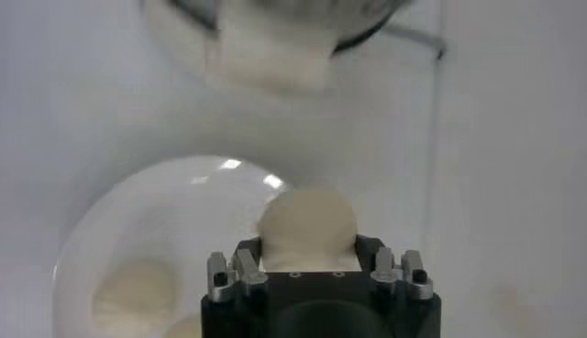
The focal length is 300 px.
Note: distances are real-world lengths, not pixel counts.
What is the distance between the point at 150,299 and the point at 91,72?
0.271 meters

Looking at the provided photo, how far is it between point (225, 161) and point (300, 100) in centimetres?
14.0

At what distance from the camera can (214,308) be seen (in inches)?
5.55

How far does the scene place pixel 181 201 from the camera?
1.189 ft

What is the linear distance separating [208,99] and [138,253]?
0.666 feet

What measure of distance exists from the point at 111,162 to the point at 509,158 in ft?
2.136

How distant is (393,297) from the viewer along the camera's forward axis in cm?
14.9

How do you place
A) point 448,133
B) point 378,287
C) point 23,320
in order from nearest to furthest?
point 378,287 < point 23,320 < point 448,133

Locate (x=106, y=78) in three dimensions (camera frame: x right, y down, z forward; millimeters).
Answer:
(-218, -111, 346)

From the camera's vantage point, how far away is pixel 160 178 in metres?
0.343

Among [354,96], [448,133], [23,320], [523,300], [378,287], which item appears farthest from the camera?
[523,300]

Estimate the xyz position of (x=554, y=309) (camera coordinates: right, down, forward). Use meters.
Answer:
(0.517, 0.268, 0.598)

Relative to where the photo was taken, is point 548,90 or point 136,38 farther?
point 548,90

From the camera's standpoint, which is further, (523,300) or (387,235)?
(523,300)

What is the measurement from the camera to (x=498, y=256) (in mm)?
549

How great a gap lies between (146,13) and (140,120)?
13.1cm

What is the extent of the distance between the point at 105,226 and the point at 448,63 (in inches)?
22.24

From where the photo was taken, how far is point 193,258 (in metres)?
0.370

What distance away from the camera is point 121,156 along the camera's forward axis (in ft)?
1.146

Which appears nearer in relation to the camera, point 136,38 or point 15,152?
point 15,152

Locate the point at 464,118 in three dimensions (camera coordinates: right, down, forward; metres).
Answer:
(0.296, -0.099, 0.526)

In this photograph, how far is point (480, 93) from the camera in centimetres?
54.0

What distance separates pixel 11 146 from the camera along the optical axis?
1.035 feet
